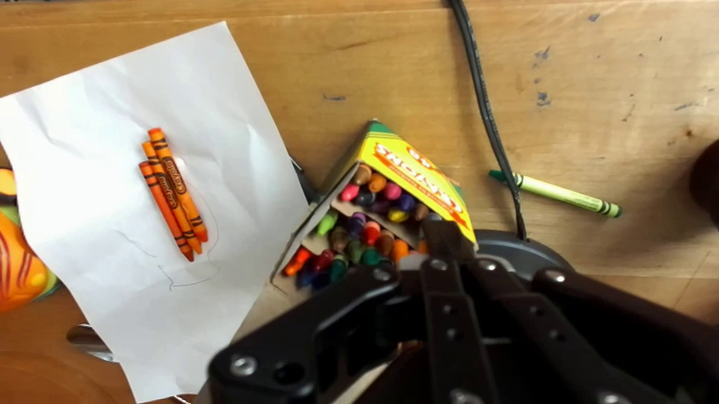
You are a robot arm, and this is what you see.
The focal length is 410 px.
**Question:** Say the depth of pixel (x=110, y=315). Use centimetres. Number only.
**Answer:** 34.0

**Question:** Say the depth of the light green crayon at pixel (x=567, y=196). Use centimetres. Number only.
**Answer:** 26.7

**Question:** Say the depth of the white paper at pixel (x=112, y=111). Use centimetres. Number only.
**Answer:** 27.9

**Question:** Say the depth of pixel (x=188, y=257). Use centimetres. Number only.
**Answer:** 32.1

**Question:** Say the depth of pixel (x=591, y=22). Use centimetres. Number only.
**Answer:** 23.4

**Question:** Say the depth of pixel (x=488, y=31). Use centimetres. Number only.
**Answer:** 24.1

